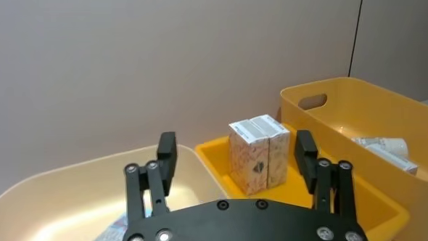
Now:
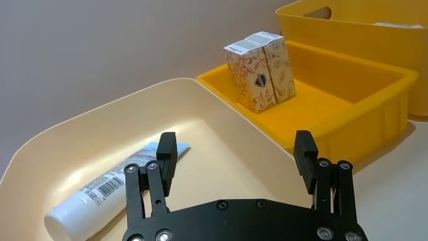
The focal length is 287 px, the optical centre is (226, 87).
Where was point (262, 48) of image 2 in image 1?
[269, 139]
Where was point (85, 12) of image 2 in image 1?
[101, 62]
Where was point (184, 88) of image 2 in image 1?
[181, 156]
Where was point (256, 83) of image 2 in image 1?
[254, 169]
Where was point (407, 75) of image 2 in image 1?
[399, 213]
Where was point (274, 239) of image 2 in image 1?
on the gripper
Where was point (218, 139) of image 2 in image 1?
hidden
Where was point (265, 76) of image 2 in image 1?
[263, 164]
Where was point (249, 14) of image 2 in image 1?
[256, 89]
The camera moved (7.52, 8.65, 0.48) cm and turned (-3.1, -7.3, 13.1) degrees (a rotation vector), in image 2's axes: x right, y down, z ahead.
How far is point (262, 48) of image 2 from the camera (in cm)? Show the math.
In image 1: (269, 139)
Lens distortion: small
With the camera's turn undone = (269, 139) rotated by (3.1, 7.3, -13.1) degrees = (316, 109)
Shift in y = 109 - 48 = 61 px
Pixels from centre = 109 - 87 = 22 px
Depth = (focal length * move down - pixels from centre * move ahead) / shift = (287 * 8.65 - 22 * 0.48) / 61 = (2482.55 - 10.56) / 61 = 2471.99 / 61 = 40.5 cm
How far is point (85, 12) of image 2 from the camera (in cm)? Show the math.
In image 1: (101, 62)
Lens distortion: small
With the camera's turn undone = (101, 62) rotated by (3.1, 7.3, -13.1) degrees = (138, 72)
Shift in y = 72 - 12 = 60 px
Pixels from centre = 72 - 87 = -15 px
Depth = (focal length * move down - pixels from centre * move ahead) / shift = (287 * 8.65 - (-15) * 0.48) / 60 = (2482.55 - (-7.2)) / 60 = 2489.75 / 60 = 41.5 cm
